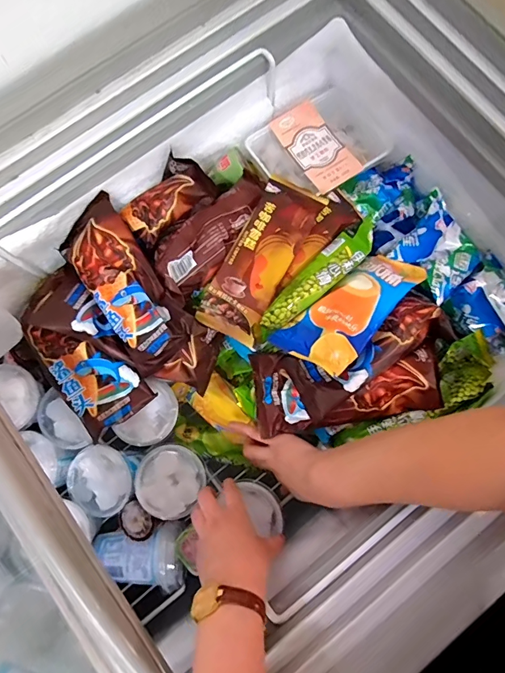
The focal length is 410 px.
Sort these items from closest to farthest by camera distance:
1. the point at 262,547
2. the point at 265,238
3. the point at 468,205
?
the point at 262,547 < the point at 265,238 < the point at 468,205

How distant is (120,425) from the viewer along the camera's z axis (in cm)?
51.2

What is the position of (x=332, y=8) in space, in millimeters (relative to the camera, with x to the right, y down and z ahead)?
(100, -414, 515)

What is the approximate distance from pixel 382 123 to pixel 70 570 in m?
0.629

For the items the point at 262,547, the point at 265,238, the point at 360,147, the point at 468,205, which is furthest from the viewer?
the point at 360,147

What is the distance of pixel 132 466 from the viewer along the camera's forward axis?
523mm

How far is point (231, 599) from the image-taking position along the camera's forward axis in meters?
0.334

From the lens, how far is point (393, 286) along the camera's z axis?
1.574ft

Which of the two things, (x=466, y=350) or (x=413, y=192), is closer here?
(x=466, y=350)

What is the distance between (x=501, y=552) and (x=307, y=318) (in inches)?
10.82

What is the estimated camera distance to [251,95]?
1.759ft

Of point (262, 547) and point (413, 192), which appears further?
point (413, 192)

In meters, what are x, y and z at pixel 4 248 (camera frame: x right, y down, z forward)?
(-0.282, -0.101, 0.464)

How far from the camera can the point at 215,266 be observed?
488 mm

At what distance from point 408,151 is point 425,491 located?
0.454 metres

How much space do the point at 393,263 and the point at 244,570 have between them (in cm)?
38.5

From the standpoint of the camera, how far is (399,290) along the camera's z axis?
0.479 metres

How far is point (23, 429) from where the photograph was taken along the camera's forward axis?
51.8 cm

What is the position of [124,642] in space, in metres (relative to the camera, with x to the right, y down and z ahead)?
(-0.100, 0.238, 0.318)

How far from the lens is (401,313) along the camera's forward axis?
46.9 centimetres

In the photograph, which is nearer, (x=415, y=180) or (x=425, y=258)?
(x=425, y=258)

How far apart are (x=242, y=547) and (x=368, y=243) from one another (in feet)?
1.158

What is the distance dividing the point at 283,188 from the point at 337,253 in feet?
0.350
